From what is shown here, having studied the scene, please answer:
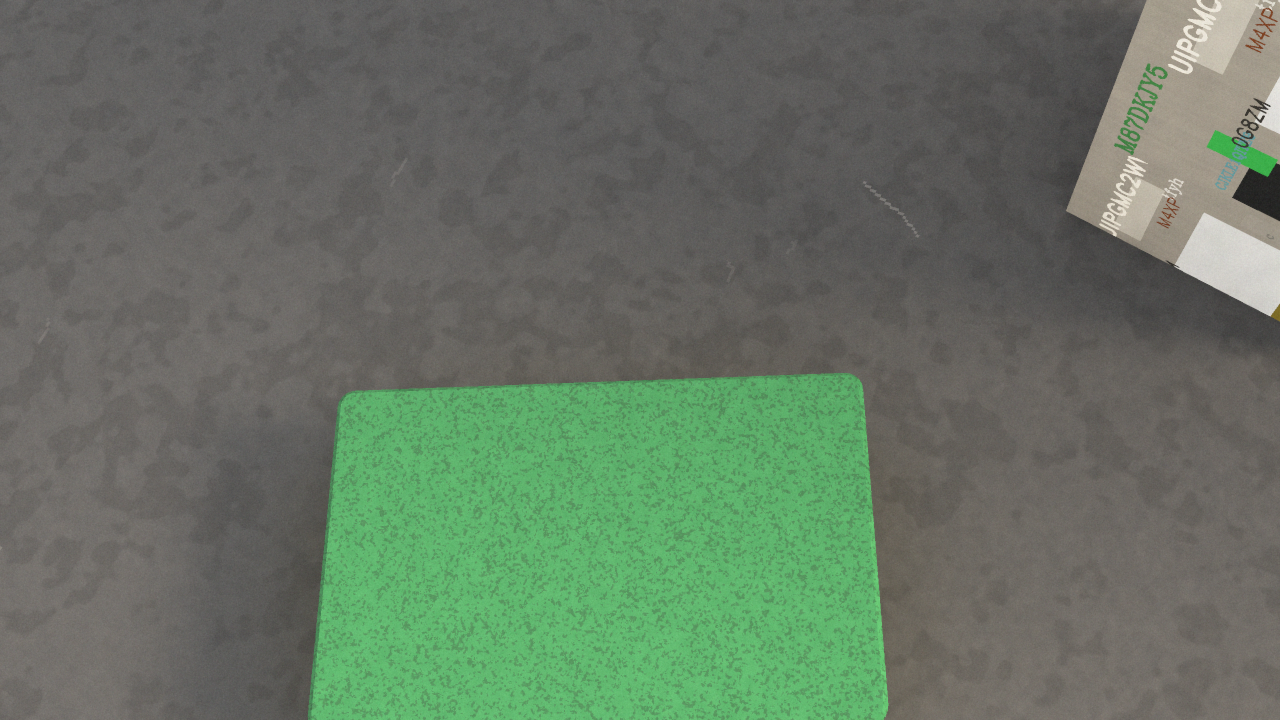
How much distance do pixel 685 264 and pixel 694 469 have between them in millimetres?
71

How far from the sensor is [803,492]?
0.275 metres

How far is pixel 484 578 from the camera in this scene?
272mm

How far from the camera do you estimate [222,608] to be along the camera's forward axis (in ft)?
1.001

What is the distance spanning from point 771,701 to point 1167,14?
149 mm

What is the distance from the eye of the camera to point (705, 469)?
0.913 ft

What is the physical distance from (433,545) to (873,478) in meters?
0.098

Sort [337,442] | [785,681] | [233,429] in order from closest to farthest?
[785,681] < [337,442] < [233,429]

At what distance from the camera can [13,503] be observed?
32.0 cm

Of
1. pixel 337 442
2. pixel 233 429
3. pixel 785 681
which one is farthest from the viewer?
pixel 233 429

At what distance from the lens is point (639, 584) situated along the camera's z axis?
0.269m

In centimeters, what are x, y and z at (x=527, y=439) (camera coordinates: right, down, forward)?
(-2.3, 1.6, 28.4)

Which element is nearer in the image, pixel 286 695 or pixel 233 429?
pixel 286 695

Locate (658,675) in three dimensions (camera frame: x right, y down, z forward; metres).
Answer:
(0.004, 0.060, 0.261)

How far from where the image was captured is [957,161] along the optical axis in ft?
1.113

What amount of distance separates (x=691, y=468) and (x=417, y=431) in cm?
5.8

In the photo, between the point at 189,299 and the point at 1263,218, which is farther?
the point at 189,299

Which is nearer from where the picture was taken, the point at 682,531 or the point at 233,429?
the point at 682,531

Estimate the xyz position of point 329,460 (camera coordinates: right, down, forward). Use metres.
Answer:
(-0.072, 0.023, 0.318)

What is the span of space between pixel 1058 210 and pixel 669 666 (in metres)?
0.150

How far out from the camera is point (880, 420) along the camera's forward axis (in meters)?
0.312

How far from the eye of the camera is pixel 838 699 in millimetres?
257

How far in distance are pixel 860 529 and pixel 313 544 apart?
0.404 feet
